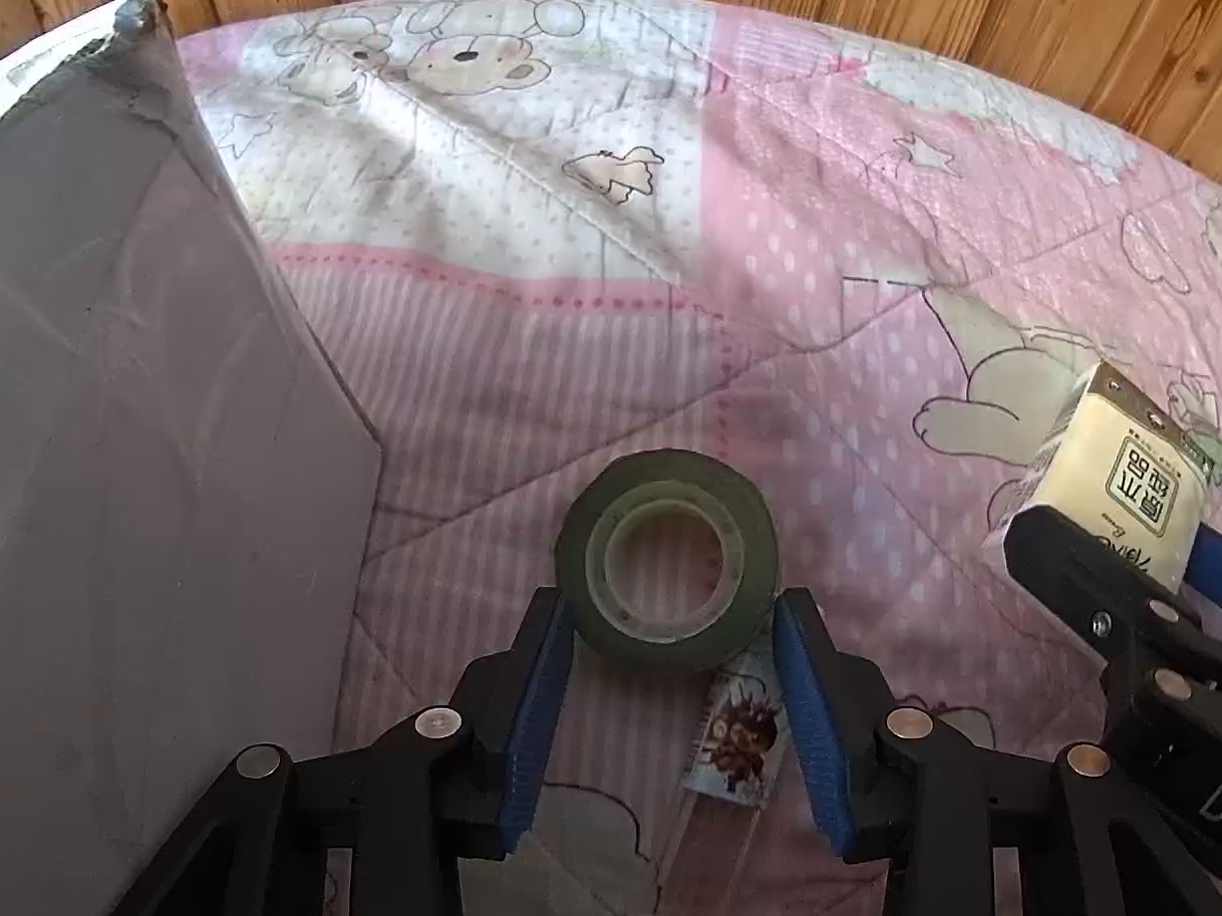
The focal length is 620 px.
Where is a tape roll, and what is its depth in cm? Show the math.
Pixel: (645, 485)
Opposite edges: (556, 560), (778, 560)
Size in pixels = 778 - 556 = 222 px
True size ~ 4.5 cm
Distance = focal length * true size / size in pixels = 620 * 4.5 / 222 = 12.6 cm
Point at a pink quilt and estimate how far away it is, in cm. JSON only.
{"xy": [562, 232], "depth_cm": 16.9}
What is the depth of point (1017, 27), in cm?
23.6
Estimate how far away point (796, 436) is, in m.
0.15
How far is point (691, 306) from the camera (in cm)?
16.1
